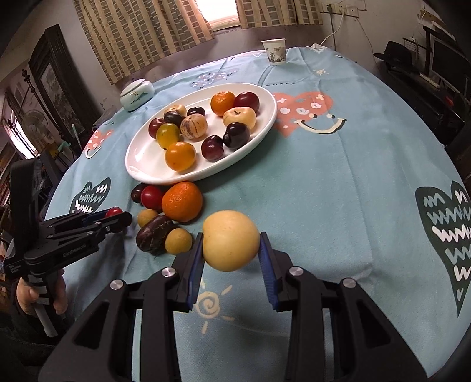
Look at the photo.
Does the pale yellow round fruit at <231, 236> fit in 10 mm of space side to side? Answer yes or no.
no
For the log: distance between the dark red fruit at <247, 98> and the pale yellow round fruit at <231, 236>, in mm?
Going straight from the dark red fruit at <247, 98> to the pale yellow round fruit at <231, 236> covers 220 mm.
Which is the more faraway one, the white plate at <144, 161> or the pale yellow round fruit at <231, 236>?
Comparing how far the white plate at <144, 161> and the pale yellow round fruit at <231, 236> are from the camera, the farther is the white plate.
